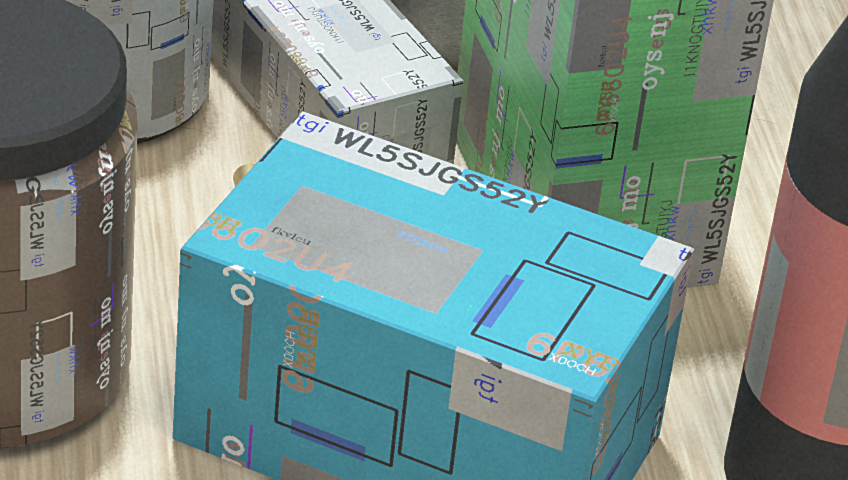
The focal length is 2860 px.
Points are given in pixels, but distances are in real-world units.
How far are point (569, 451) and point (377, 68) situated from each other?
0.202m

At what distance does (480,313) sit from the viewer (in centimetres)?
79.0

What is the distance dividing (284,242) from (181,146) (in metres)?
0.162

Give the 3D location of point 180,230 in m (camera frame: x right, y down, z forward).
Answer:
(-0.079, -0.003, 0.925)

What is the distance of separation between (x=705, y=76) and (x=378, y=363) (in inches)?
5.88

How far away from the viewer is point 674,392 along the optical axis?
884 millimetres

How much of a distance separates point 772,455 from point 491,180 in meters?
0.114

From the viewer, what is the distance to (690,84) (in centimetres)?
86.9

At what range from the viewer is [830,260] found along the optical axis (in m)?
0.777

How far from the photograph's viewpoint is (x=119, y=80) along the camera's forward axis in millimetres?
793

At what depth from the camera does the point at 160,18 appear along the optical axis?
92.6 centimetres

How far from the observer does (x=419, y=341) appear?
78.2 cm

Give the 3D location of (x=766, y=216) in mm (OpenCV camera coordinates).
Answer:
(115, -8, 957)

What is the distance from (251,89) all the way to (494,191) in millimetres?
167

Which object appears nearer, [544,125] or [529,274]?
[529,274]

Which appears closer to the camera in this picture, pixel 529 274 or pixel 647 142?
pixel 529 274

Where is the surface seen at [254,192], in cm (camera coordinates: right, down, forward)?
(-4.9, -1.4, 82.3)

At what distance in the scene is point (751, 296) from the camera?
3.031ft

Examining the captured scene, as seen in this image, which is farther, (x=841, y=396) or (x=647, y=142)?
(x=647, y=142)

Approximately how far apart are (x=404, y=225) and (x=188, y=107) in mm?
166

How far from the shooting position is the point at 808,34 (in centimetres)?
104.4
